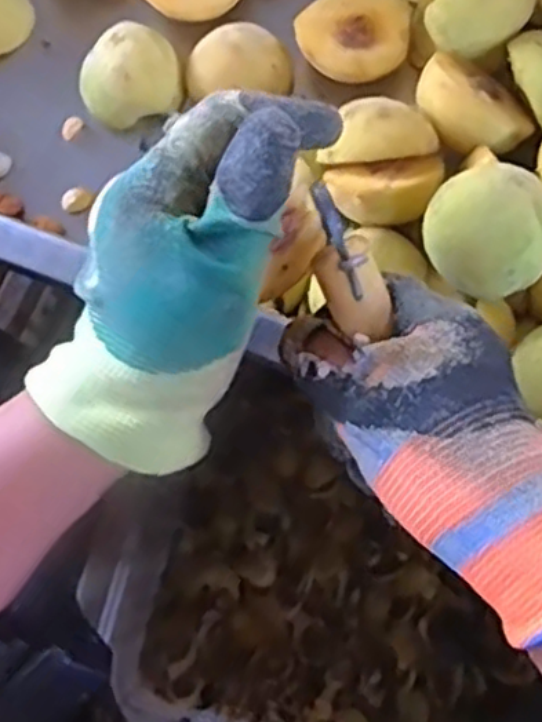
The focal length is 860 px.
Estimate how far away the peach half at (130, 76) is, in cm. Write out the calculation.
Edges: (126, 20), (125, 131)
Actual size ≈ 6.2 cm
Size in the image = √((126 - 125)² + (131 - 20)²) = 111 px
Depth = focal length × actual size / size in the image = 860 × 6.2 / 111 = 48.0 cm
